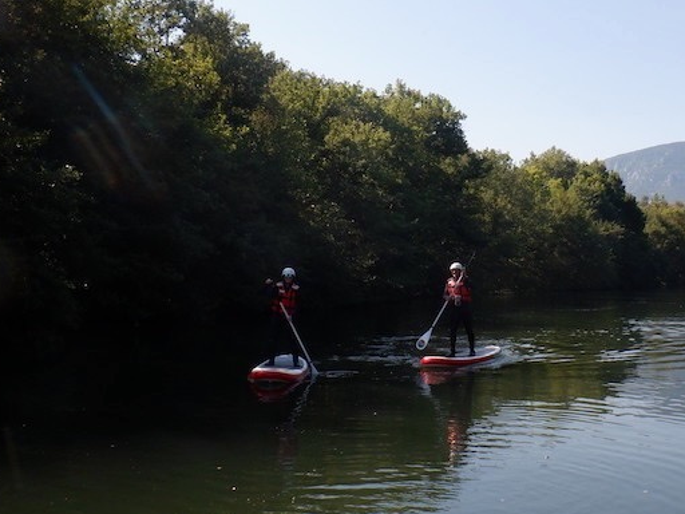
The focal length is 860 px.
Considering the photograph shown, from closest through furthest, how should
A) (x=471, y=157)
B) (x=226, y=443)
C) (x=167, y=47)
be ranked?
(x=226, y=443), (x=167, y=47), (x=471, y=157)

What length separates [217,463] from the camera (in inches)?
437

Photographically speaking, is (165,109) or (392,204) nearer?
(165,109)

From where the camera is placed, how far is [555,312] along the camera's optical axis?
45.9m

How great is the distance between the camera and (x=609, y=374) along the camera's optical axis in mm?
19395

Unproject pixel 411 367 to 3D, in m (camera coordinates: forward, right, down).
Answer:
(21.30, 1.71, 2.72)

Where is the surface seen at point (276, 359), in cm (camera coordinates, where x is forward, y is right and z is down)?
(1876, -141, 220)

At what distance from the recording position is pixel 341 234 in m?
47.5

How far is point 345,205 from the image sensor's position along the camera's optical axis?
51.8 metres

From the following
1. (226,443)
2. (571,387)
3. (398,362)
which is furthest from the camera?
(398,362)

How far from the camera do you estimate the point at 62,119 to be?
2619cm

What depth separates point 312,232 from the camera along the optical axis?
4373 cm

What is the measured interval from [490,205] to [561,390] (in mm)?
63157

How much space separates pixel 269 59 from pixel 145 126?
21177mm

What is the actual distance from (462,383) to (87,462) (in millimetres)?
9375

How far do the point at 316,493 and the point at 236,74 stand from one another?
39.0 meters

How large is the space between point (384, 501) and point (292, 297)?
10228 millimetres

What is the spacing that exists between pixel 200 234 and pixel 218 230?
2.27m

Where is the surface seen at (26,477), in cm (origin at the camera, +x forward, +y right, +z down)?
(1040, -367, 256)

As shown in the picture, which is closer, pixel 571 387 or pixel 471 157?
pixel 571 387

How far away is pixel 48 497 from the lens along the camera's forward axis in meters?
9.50

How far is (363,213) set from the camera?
5147 cm

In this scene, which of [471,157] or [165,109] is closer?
[165,109]
